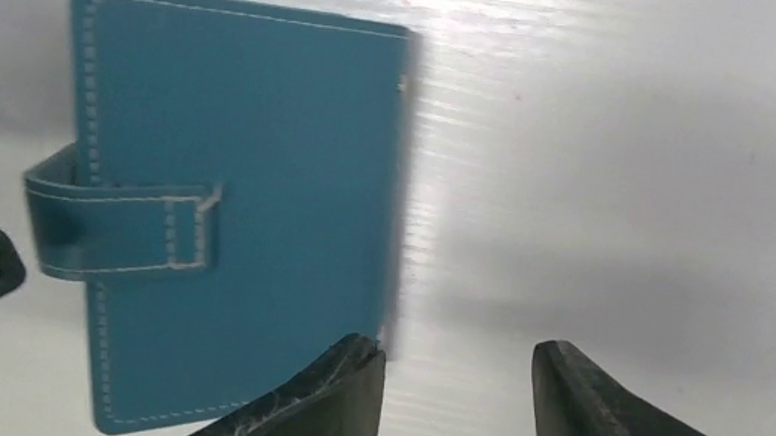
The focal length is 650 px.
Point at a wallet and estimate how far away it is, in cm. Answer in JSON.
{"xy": [216, 200], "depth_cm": 16.1}
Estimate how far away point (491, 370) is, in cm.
21.1
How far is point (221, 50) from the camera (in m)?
0.156
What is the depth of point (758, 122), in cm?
17.9
